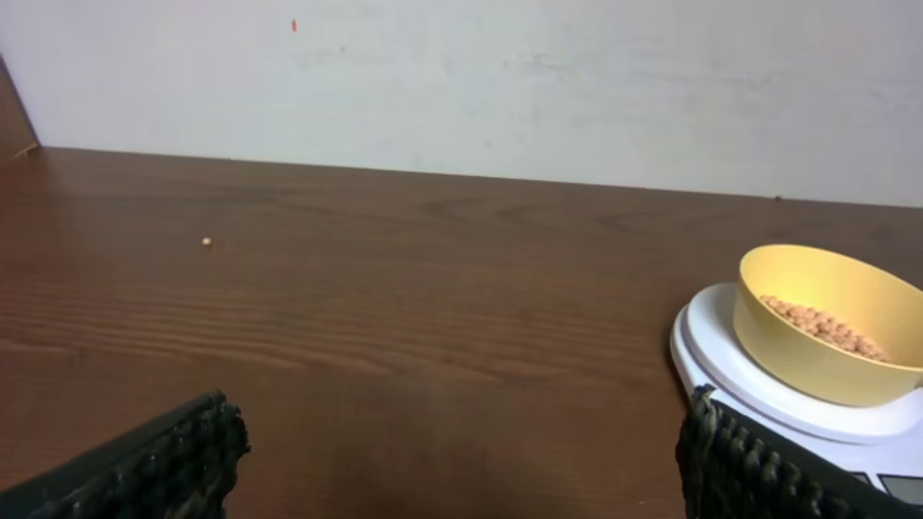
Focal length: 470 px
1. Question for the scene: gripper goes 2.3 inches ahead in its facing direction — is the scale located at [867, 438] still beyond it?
yes
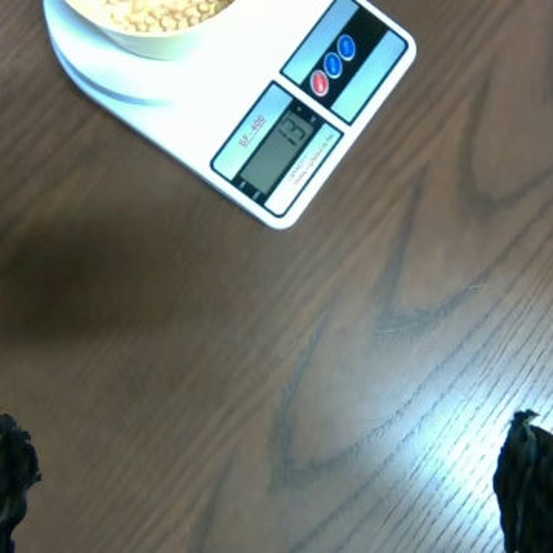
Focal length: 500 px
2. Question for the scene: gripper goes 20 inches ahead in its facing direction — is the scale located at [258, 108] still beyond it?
no
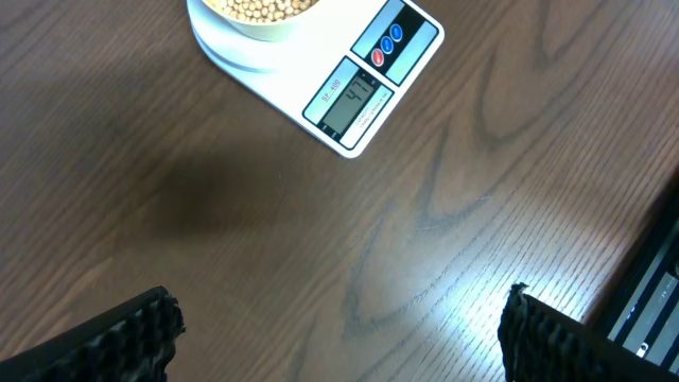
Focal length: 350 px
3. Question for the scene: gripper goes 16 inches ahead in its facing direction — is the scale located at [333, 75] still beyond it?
no
